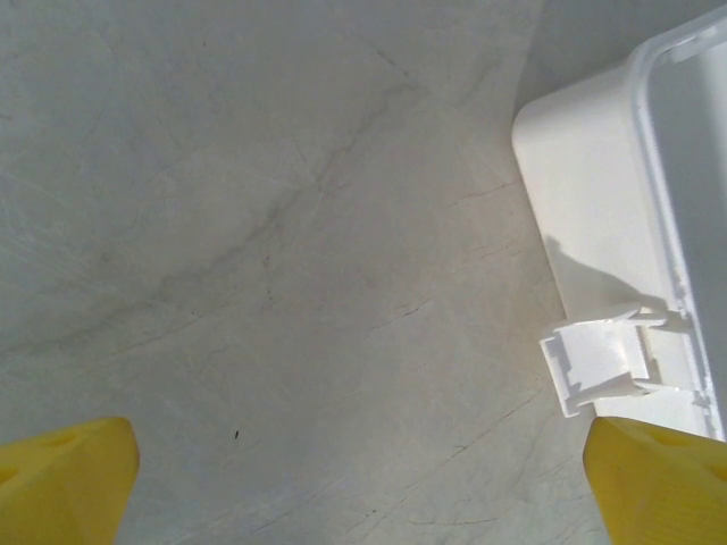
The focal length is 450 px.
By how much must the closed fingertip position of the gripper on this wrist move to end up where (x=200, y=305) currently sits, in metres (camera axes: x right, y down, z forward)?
(-0.059, -0.023, 0.072)

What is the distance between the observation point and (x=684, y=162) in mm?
295

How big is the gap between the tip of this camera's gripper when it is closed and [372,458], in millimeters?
121

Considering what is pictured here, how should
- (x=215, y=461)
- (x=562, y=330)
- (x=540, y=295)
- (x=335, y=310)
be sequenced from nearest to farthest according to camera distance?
(x=215, y=461), (x=335, y=310), (x=562, y=330), (x=540, y=295)

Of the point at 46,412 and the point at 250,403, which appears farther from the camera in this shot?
the point at 250,403

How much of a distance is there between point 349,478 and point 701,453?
152 mm

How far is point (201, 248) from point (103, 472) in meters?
0.10

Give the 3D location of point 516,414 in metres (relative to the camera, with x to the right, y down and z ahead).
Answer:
(0.088, 0.078, 0.246)

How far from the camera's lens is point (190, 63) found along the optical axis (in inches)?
6.29

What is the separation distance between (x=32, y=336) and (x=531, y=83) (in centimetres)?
25.4

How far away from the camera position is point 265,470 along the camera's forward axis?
0.18 meters

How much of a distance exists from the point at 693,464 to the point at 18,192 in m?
0.18

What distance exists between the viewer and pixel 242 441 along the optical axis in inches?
6.86

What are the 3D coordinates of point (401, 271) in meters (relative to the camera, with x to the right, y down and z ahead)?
(0.021, -0.001, 0.206)

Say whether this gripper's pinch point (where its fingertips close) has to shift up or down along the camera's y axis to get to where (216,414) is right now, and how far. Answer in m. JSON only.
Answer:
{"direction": "down", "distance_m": 0.019}

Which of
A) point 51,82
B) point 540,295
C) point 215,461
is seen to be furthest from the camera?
point 540,295

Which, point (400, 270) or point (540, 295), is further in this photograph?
point (540, 295)

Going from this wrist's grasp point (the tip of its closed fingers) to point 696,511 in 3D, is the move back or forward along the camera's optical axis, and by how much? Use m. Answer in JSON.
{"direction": "back", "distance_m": 0.028}

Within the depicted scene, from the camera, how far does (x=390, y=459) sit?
208 millimetres

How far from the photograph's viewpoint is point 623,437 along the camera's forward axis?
8.1cm

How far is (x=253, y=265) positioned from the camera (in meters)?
0.17

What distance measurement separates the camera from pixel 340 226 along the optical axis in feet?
0.62

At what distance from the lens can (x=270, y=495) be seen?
0.18 metres

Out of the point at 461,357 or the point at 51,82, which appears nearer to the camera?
the point at 51,82

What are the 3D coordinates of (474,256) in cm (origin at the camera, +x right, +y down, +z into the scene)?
(5.9, -0.9, 22.6)

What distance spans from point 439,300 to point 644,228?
0.304 feet

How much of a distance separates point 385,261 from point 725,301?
27.9 cm
